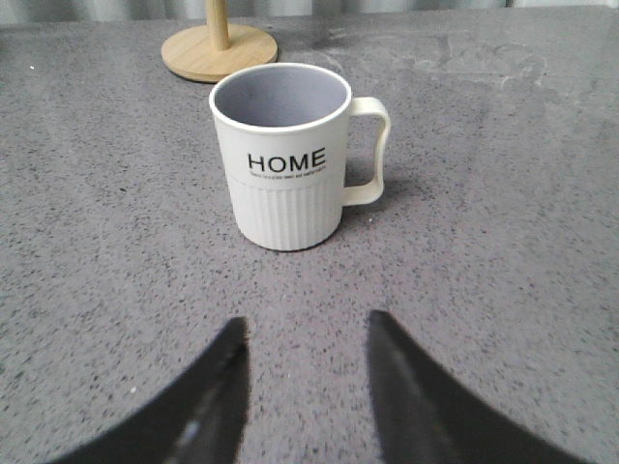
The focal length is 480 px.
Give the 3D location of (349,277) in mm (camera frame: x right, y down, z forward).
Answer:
(27, 36, 298)

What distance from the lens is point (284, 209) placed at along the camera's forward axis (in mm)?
286

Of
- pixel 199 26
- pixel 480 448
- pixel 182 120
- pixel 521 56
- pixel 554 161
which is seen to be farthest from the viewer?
pixel 199 26

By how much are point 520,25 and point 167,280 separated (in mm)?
533

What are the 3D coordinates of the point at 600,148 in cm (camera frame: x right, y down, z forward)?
(24.2, -6.0, 39.7)

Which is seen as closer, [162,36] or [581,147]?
[581,147]

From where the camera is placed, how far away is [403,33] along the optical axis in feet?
1.898

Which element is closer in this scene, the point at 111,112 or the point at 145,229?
the point at 145,229

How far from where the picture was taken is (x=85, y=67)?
52.3 centimetres

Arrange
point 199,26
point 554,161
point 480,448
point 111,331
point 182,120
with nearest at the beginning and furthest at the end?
1. point 480,448
2. point 111,331
3. point 554,161
4. point 182,120
5. point 199,26

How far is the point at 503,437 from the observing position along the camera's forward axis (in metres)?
0.066

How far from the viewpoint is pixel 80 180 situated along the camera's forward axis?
14.79 inches

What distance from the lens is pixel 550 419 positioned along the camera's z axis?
9.13 inches

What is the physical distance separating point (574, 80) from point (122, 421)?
536mm

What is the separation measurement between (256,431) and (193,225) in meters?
0.155

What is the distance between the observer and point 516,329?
26.9cm

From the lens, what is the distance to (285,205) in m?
0.285

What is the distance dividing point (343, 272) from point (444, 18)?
449 millimetres

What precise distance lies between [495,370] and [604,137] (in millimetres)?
266

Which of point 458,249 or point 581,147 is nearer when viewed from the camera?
point 458,249

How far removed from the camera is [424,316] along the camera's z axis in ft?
0.904

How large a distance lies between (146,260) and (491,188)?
25.3 cm

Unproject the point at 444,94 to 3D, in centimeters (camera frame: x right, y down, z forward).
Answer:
(13.5, -12.4, 46.8)
